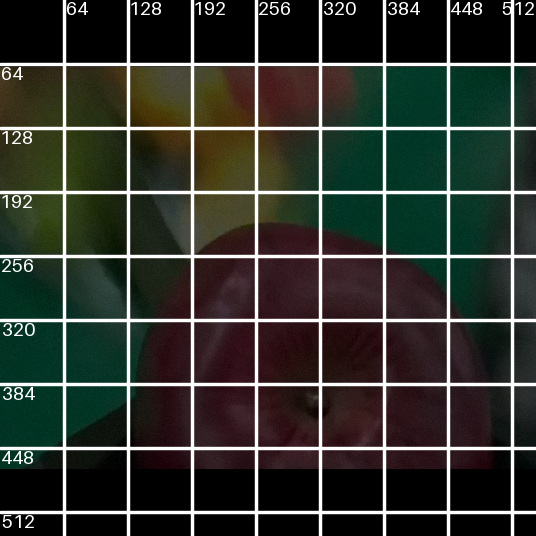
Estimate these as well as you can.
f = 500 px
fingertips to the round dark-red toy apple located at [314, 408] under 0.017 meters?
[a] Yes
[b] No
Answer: [b]
